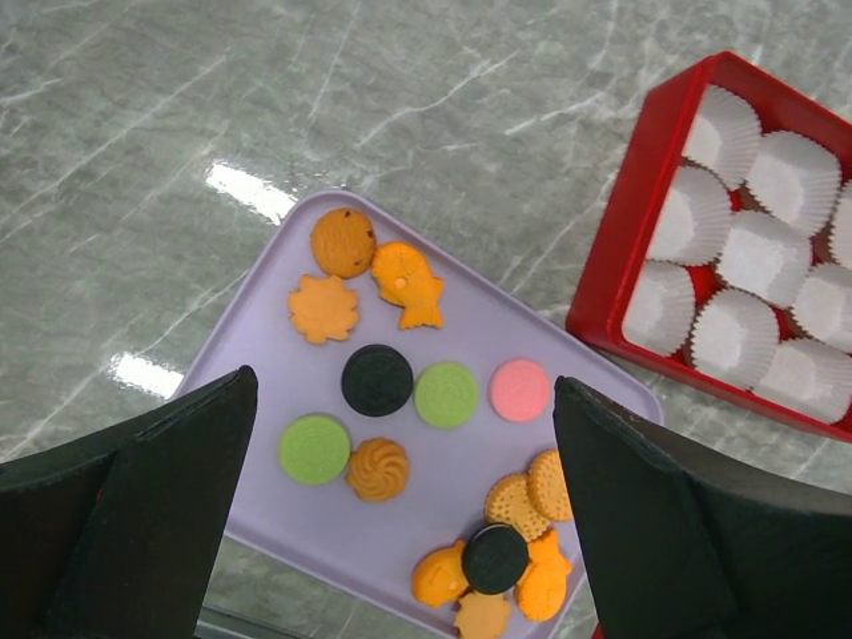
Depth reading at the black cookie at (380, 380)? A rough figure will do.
33 centimeters

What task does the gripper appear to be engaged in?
It appears to be picking up cookies in order to pack them into a box.

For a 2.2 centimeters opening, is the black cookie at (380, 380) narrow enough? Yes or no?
no

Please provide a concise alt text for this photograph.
A two-fingered gripper is positioned above a pale purple tray of assorted cookies, beside a red box on a grey marbled surface.

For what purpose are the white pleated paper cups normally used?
They are normally used to hold and separate individual baked goods or confections.

